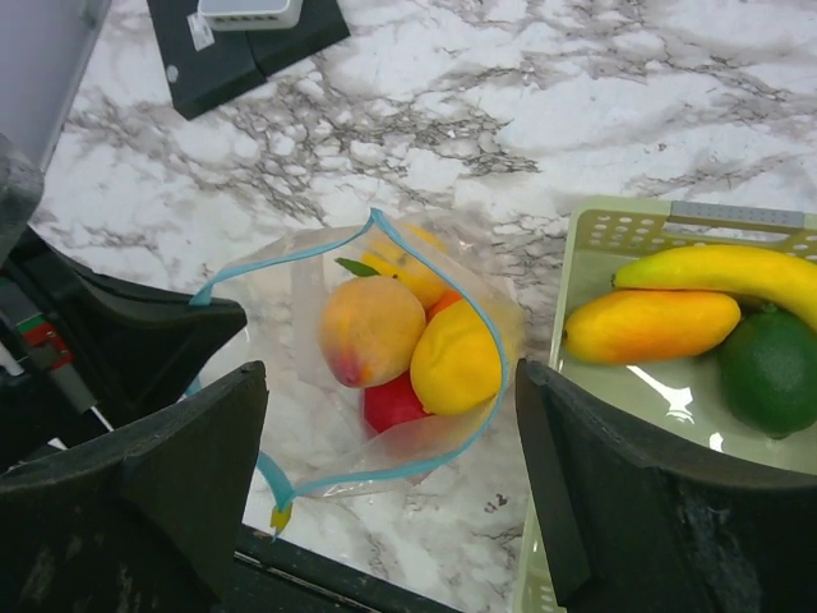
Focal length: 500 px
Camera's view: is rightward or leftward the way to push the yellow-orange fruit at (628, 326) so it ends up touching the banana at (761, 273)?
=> rightward
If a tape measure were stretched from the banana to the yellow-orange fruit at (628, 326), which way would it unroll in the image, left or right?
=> left
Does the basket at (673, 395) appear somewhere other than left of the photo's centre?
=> yes
